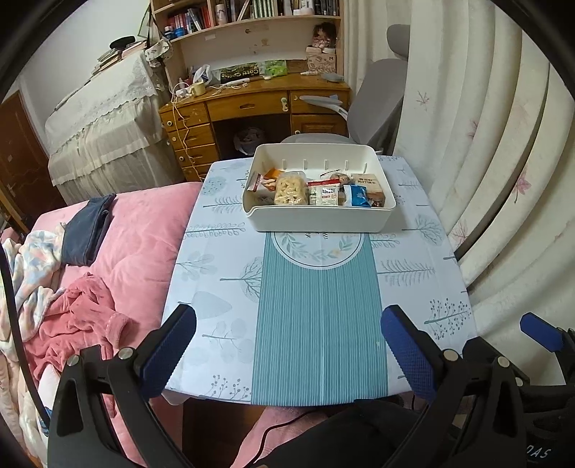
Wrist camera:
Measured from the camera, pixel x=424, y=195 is 534mm away.
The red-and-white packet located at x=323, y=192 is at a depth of 440mm.
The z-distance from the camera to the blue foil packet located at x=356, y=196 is 408mm.
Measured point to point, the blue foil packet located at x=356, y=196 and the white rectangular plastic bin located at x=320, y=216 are 83mm apart.
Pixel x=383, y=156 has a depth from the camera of 643mm.
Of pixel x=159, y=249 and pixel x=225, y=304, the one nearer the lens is pixel x=225, y=304.
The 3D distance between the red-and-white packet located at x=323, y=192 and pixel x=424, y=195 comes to 336mm.
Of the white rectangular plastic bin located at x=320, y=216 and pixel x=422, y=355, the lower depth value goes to pixel x=422, y=355.
